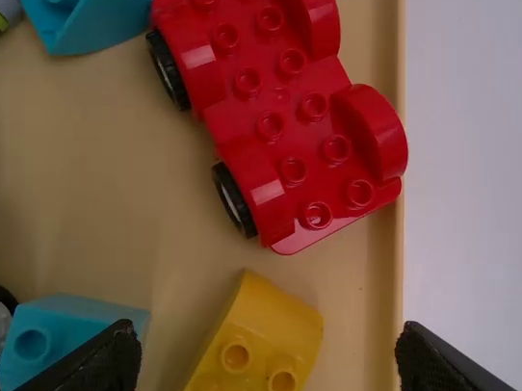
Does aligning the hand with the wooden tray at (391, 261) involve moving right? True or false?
true
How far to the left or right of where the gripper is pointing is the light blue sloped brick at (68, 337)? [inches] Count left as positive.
2.0
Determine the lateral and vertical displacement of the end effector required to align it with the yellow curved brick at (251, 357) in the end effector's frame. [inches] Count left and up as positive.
(0.2, -0.7)
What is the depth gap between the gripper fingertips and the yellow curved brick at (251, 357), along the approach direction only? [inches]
0.4
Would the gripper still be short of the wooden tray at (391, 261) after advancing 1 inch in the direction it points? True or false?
true
